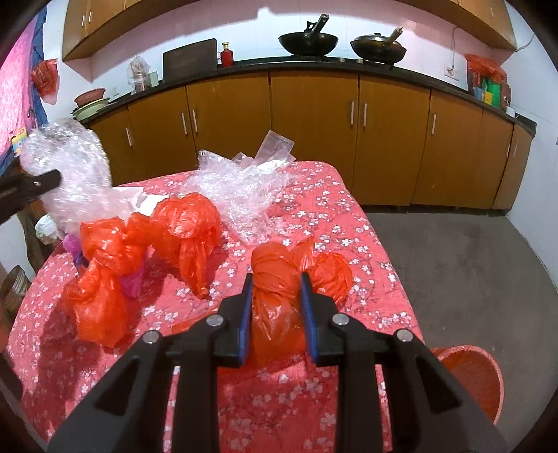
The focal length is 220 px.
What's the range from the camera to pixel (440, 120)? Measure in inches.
28.9
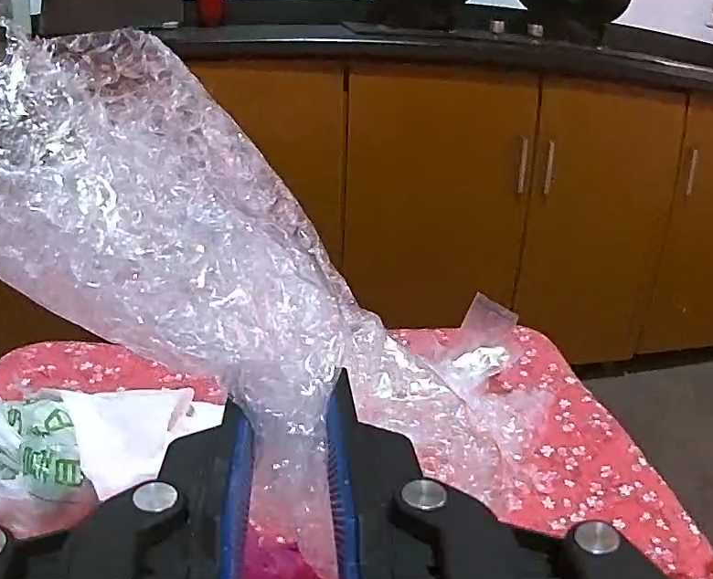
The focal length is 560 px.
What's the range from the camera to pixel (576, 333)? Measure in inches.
50.1
